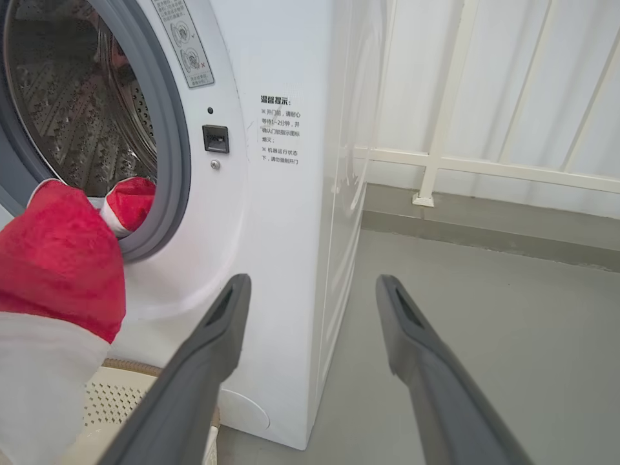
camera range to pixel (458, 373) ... 0.068 m.
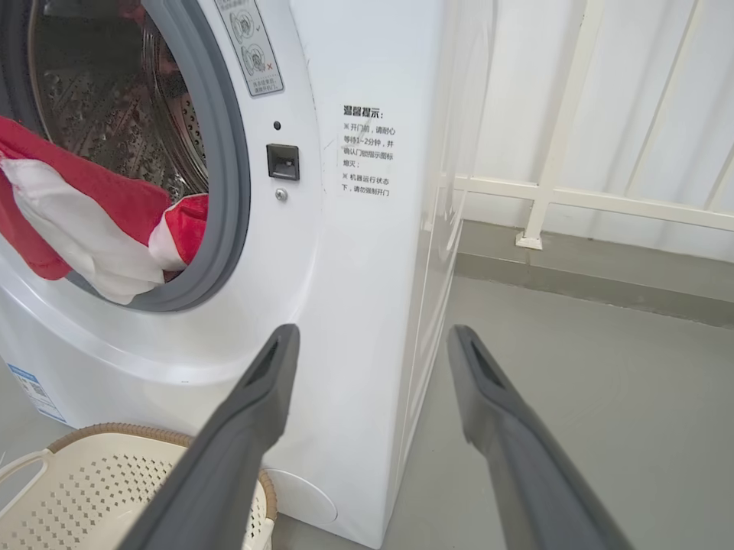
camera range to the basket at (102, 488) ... 0.453 m.
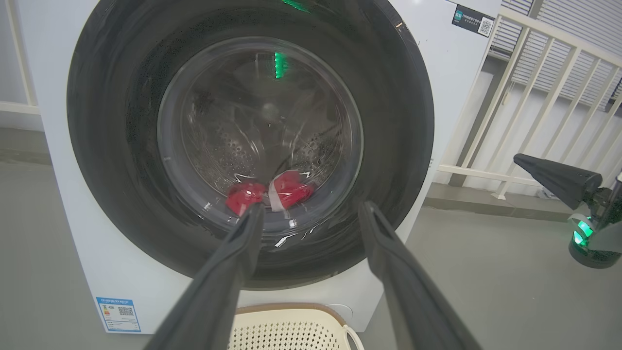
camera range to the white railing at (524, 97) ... 1.265 m.
